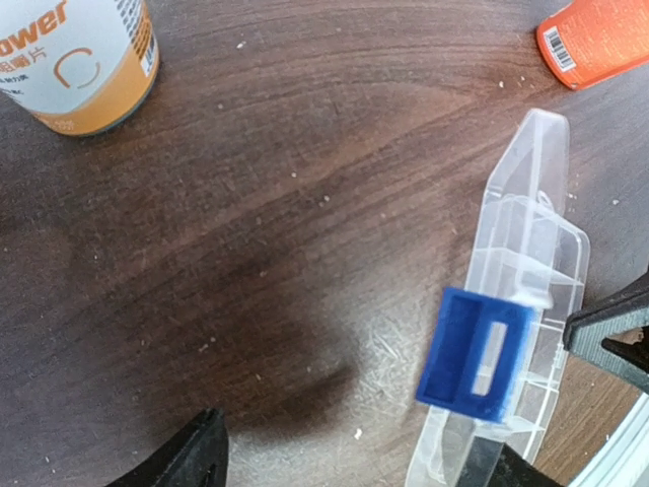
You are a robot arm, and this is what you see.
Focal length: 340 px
Panning which way, left or right, would be sensible if you want the orange label at (595,40) centred in the shot?
1) left 2) right
2)
Of the labelled bottle at (79,60) or the orange label at (595,40), which one would someone be wrong to call the one on the left in this photo?
1) the labelled bottle 2) the orange label
2)
Someone says the labelled bottle at (79,60) is nearer to the camera than the orange label at (595,40). Are they right?
1) yes 2) no
1)
If the image were mistakenly rotated a full 360 degrees, which side of centre would the labelled bottle at (79,60) land on, right or left?
1) left 2) right
1)
